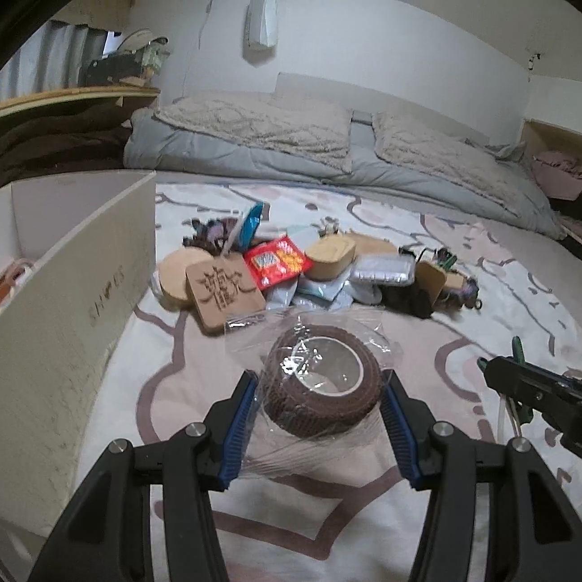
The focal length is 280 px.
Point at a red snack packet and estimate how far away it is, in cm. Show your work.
Location: (277, 262)
Opposite edges: (251, 273), (301, 250)
Size in pixels = √((301 - 251)² + (273 - 250)²) = 55 px
True size ≈ 6.1 cm
Depth = focal length × true size / size in pixels = 280 × 6.1 / 55 = 31.1 cm
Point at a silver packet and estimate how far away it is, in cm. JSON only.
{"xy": [380, 271], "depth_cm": 29.8}
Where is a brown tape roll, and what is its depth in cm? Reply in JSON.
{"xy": [324, 381], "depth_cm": 9.8}
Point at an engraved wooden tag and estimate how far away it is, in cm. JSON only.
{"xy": [225, 287], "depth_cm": 25.3}
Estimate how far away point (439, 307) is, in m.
0.324
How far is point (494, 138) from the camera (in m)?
1.098
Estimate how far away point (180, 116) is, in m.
0.632
